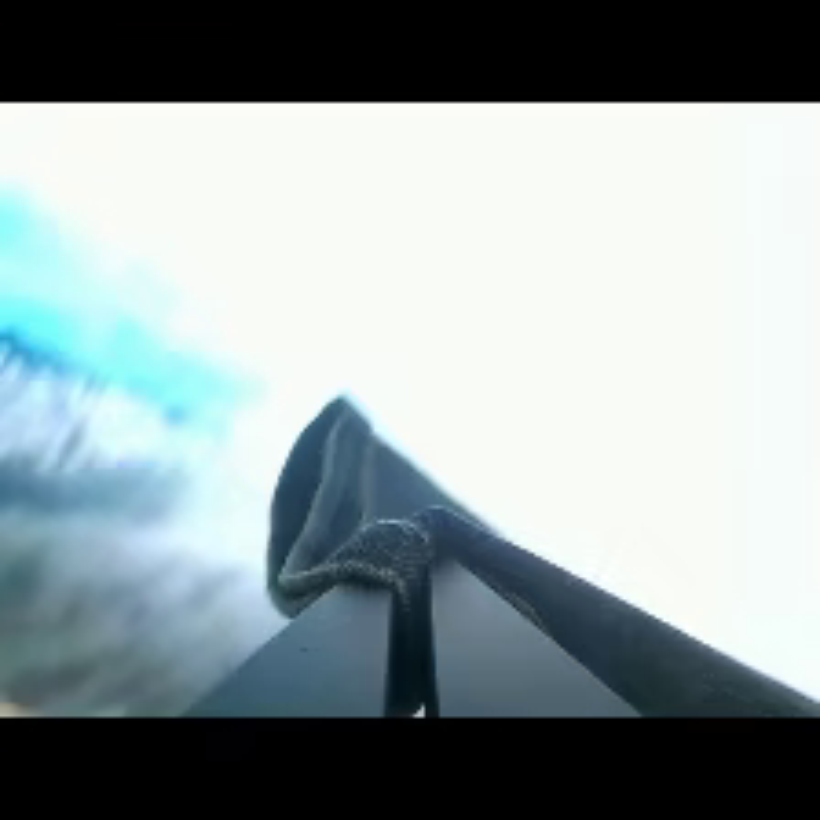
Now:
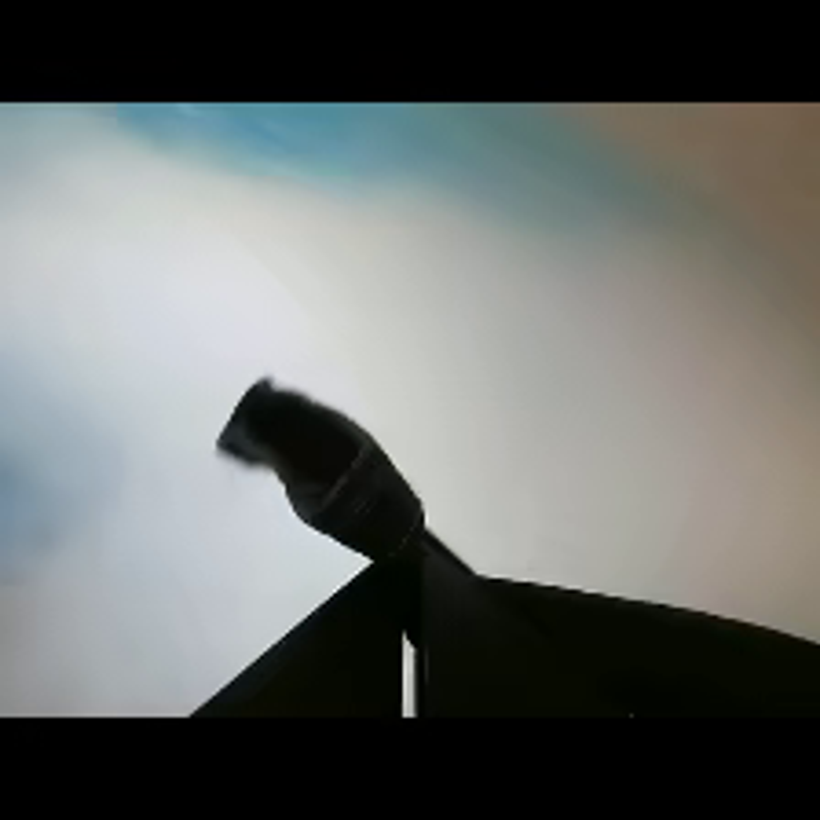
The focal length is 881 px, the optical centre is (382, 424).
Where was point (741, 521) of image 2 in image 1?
out of view
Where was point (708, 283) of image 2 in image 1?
out of view
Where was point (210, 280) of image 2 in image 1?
[364, 154]
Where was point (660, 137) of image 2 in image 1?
out of view
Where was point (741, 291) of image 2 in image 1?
out of view
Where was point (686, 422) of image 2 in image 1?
out of view
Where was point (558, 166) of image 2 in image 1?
out of view
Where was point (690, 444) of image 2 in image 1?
out of view
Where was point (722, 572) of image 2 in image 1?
out of view
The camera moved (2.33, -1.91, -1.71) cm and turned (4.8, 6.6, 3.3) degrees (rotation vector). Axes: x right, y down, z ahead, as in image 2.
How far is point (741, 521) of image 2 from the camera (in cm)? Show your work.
Same point in image 1: out of view, so can't triangulate
Depth ≈ 48.5 cm
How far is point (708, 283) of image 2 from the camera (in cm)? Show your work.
Same point in image 1: out of view, so can't triangulate
Depth ≈ 50.8 cm
